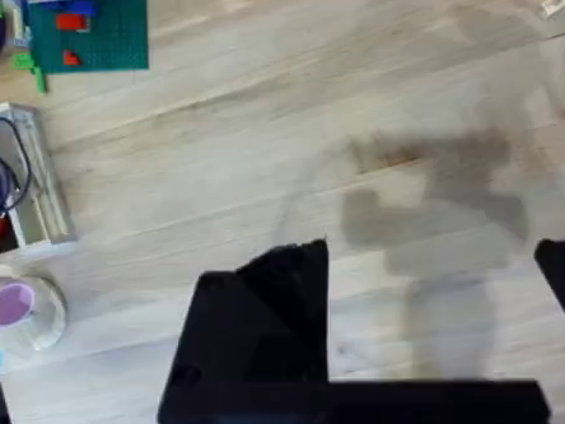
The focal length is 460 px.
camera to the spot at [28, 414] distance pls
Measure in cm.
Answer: ~66.8 cm
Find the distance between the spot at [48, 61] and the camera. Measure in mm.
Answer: ~629 mm
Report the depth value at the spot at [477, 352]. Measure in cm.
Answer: ~51.4 cm
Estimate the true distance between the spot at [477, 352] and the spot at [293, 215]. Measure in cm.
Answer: ~26.8 cm
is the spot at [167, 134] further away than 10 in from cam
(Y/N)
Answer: Y
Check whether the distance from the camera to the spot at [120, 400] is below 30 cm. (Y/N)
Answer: N
